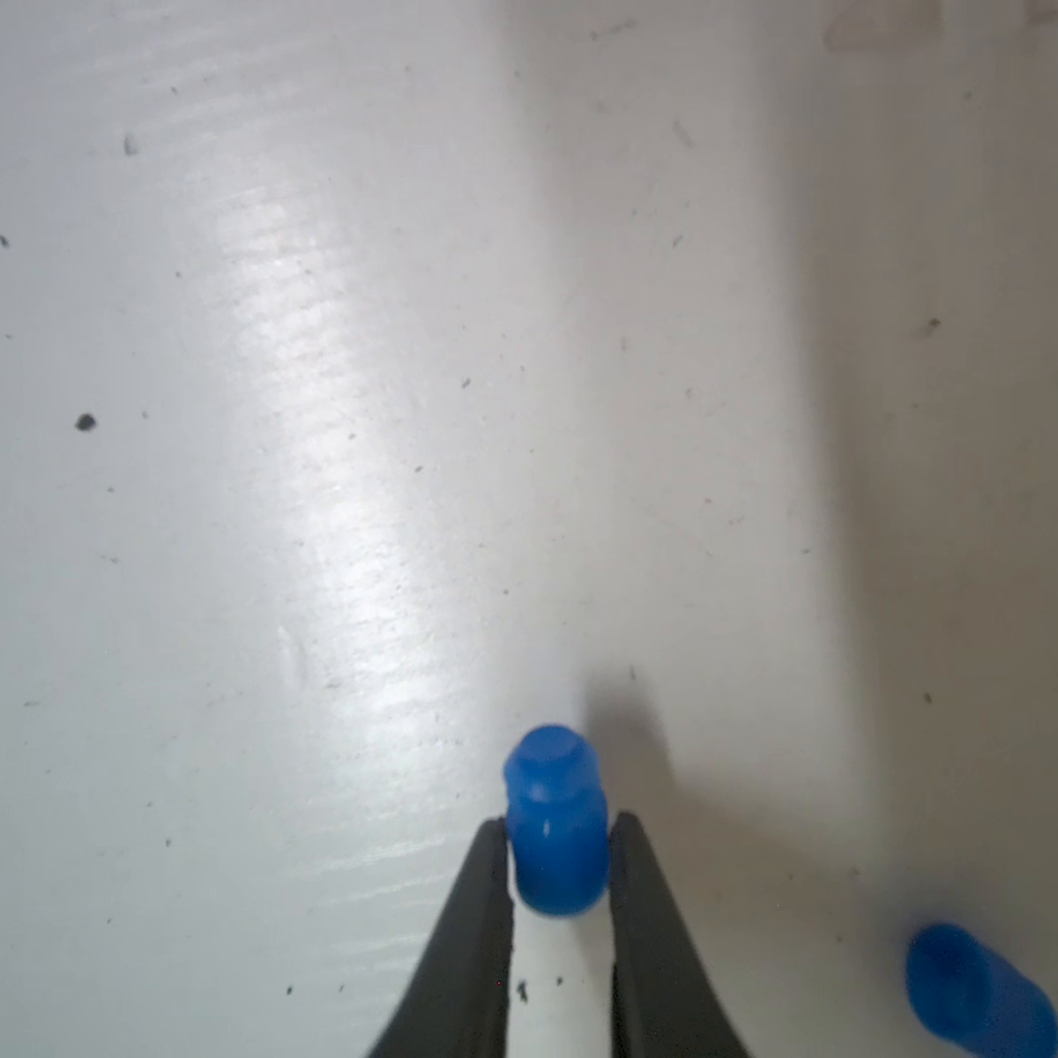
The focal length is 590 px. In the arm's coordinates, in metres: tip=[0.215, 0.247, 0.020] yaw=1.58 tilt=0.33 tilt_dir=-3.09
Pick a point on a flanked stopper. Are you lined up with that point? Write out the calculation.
Flanked stopper: at (554, 778)
Where the gripper would land: (548, 856)
Offset right in the image ≈ 0.001 m
Offset up in the image ≈ 0.016 m
Image right, in the arm's axes = (cos(yaw), sin(yaw)) = (cos(1.58), sin(1.58)) = (-0.009, 1.000)
Image up, in the arm's axes = (-sin(yaw), cos(yaw)) = (-1.000, -0.009)
Move = offset right · image right + offset up · image up = 0.001 · (-0.009, 1.000) + 0.016 · (-1.000, -0.009) = (-0.016, 0.001) m
Goal = tip + move = (0.215, 0.247) + (-0.016, 0.001) = (0.199, 0.248) m
Length of the move = √((-0.016)² + 0.001²) = 0.016 m
Lined up (within 0.02 m)? 0.016 < 0.02, so yes
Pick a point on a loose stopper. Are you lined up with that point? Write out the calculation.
Loose stopper: at (981, 994)
Where the gripper would land: (548, 856)
Offset right in the image ≈ 0.070 m
Offset up in the image ≈ -0.021 m
Image right, in the arm's axes = (cos(yaw), sin(yaw)) = (cos(1.58), sin(1.58)) = (-0.009, 1.000)
Image up, in the arm's axes = (-sin(yaw), cos(yaw)) = (-1.000, -0.009)
Move = offset right · image right + offset up · image up = 0.070 · (-0.009, 1.000) + (-0.021) · (-1.000, -0.009) = (0.020, 0.070) m
Goal = tip + move = (0.215, 0.247) + (0.020, 0.070) = (0.235, 0.317) m
Length of the move = √(0.020² + 0.070²) = 0.073 m
Lined up (within 0.02 m)? 0.073 ≥ 0.02, so no
